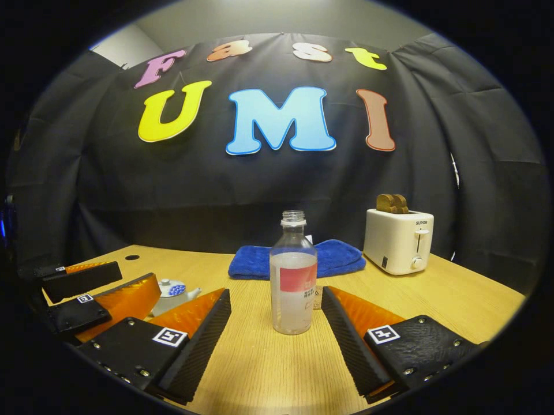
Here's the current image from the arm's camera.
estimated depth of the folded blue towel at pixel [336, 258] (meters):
0.426
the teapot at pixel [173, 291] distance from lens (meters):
0.198
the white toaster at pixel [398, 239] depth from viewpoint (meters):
0.331
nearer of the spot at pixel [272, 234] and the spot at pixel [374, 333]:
spot at pixel [374, 333]
